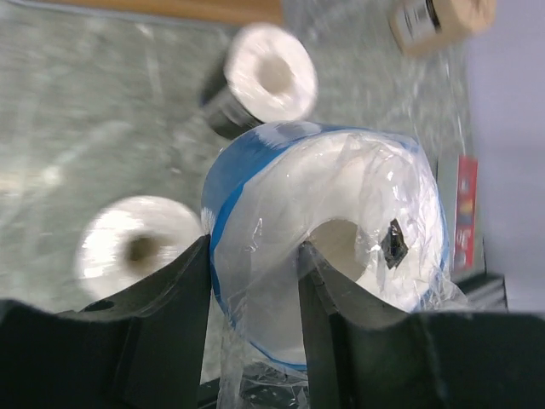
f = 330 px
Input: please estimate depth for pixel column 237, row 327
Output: 5.4 inches
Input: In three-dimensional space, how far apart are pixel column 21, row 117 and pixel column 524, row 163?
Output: 31.1 inches
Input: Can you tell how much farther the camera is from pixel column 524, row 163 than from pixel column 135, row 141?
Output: 10.6 inches
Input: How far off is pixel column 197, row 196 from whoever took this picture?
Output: 15.5 inches
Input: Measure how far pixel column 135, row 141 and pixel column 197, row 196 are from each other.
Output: 3.6 inches
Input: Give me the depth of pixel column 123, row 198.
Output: 14.0 inches
